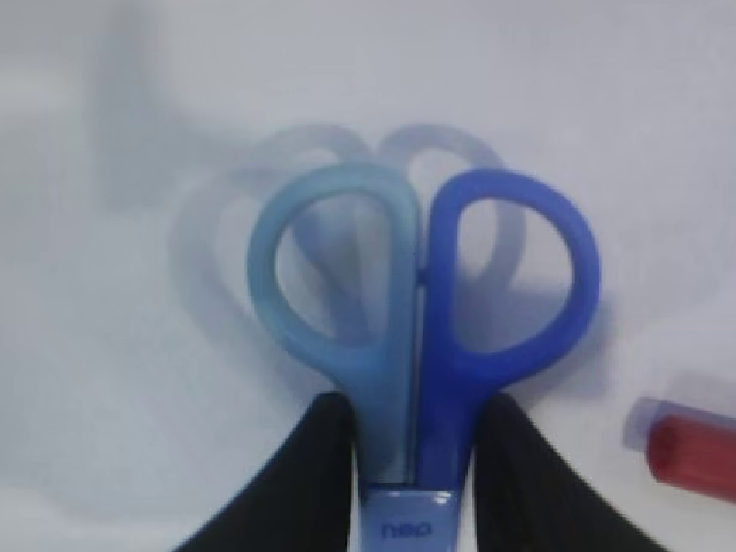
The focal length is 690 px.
> What's the depth to the blue scissors at pixel (420,299)? I need it in meters. Tell me briefly.
The camera is 0.116m from the blue scissors at pixel (420,299).
> Give me the depth of the point at (650,438). I need it in meters. Tell me briefly.
The point at (650,438) sits about 0.130m away.
> How distant is the point at (250,417) from the blue scissors at pixel (420,299)? I need it in meters. Tell me briefly.
0.040m or so.
